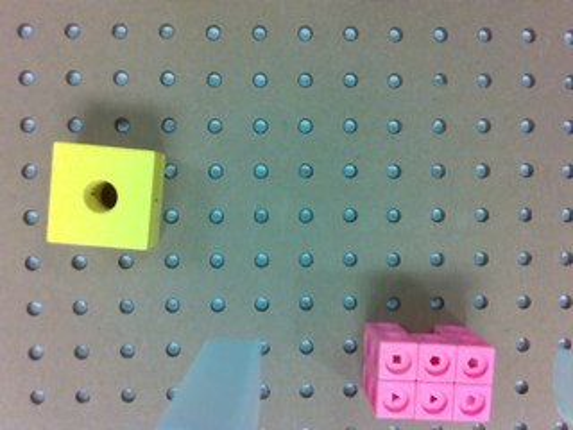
**Question:** Please give distance of the surface at 359,201 from the surface at 224,25. Tell me briefly.
**Answer:** The distance is about 12.3 centimetres.

**Question:** Can you tell how far the surface at 224,25 is from the camera? Tell me briefly.
**Answer:** 30.4 centimetres.

**Question:** Check: the surface at 282,314 nearer than 80 centimetres to camera?
**Answer:** Yes

